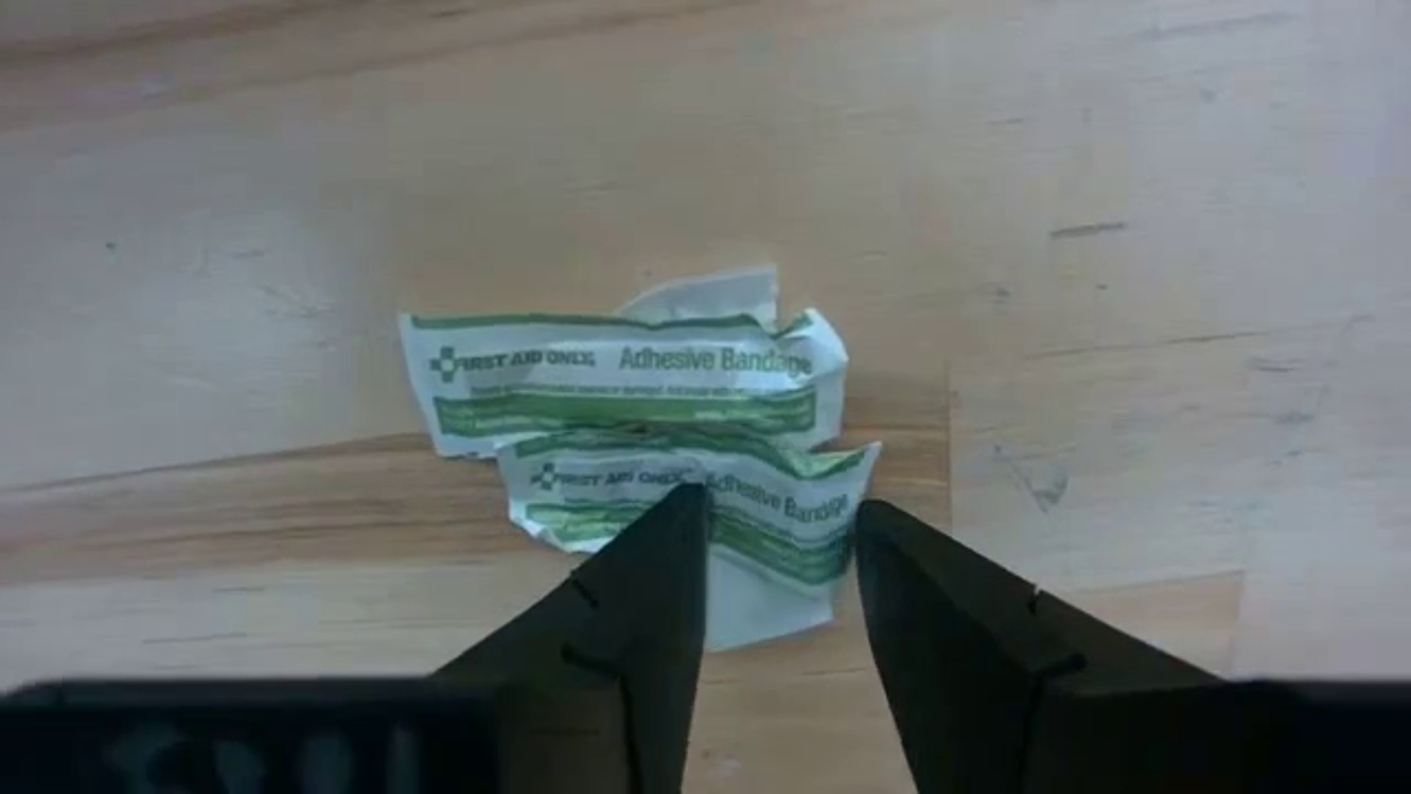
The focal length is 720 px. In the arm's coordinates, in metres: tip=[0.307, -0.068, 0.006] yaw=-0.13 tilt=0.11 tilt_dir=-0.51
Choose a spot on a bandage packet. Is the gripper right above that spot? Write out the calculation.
Bandage packet: pixel (761, 514)
Going straight down, the gripper lands at: (777, 527)
Gap right in the image ~ -0.003 m
Gap up in the image ~ 0.004 m
Image right, in the arm's axes = (cos(yaw), sin(yaw)) = (cos(-0.13), sin(-0.13)) = (0.992, -0.130)
Image up, in the arm's axes = (-sin(yaw), cos(yaw)) = (0.130, 0.992)
Move = gap right * image right + gap up * image up = -0.003 * (0.992, -0.130) + 0.004 * (0.130, 0.992) = (-0.002, 0.004) m
Goal = tip + move = (0.307, -0.068) + (-0.002, 0.004) = (0.305, -0.064) m
Distance to move = sqrt((-0.002)**2 + 0.004**2) = 0.004 m
Lined up (within 0.02 m)? 0.004 < 0.02, so yes
